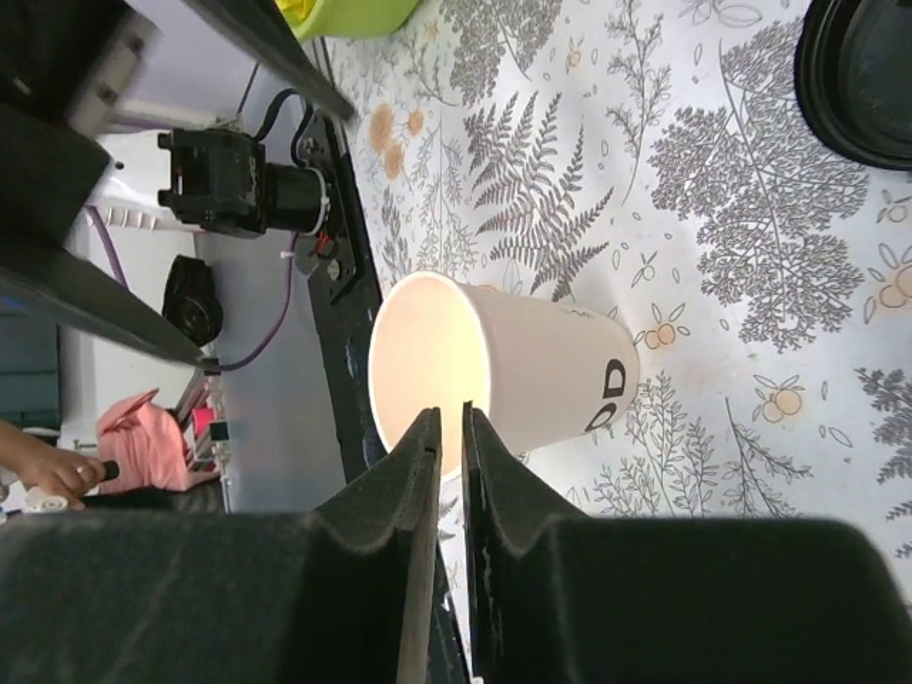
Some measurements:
1. Which way would a fan aimed from the innermost cup at (429, 362) at the black lid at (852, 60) push the air, right or left as seen by the camera? Answer in JSON.
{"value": "right"}
2. If something were placed exactly halfway between the white paper cup at (549, 369) and the black lid, would it appear to the right of the white paper cup at (549, 369)? Answer in JSON.
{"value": "yes"}
